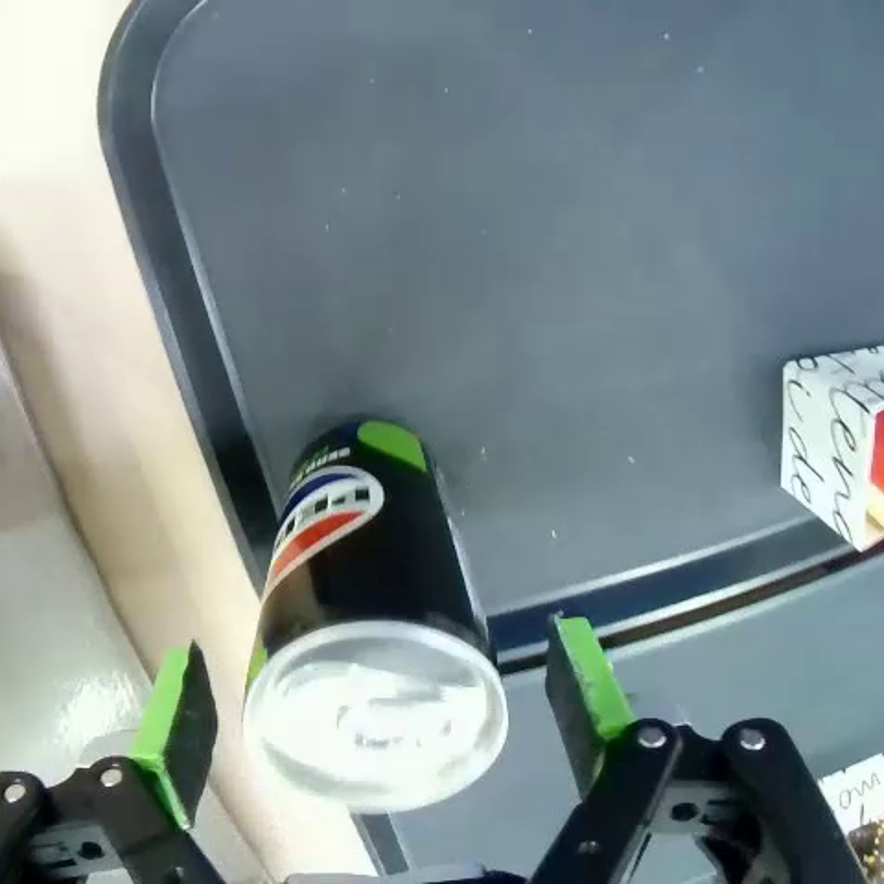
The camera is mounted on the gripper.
**Give your best guess for how wide the can at [374, 691] is. In millimetres, please.**
50 millimeters.

**Give me the range from the camera to the can at [374, 691]. In millimetres, please.**
115 millimeters.

